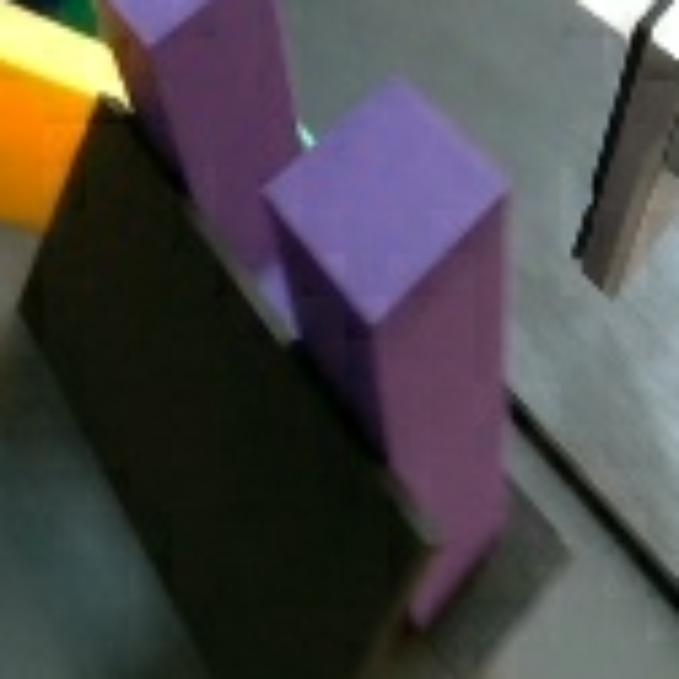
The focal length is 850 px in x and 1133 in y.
farther from lens, the point at (51,503) or the point at (331,196): The point at (51,503).
range the point at (331,196) to the point at (379,525): 1.7 inches.
the point at (94,45) camera range: 10.7 inches.
deeper object, the point at (169,191) vs the point at (379,525): The point at (169,191).
depth to the point at (352,439): 6.2 inches.
camera-to-point at (234,638) distance: 6.7 inches.
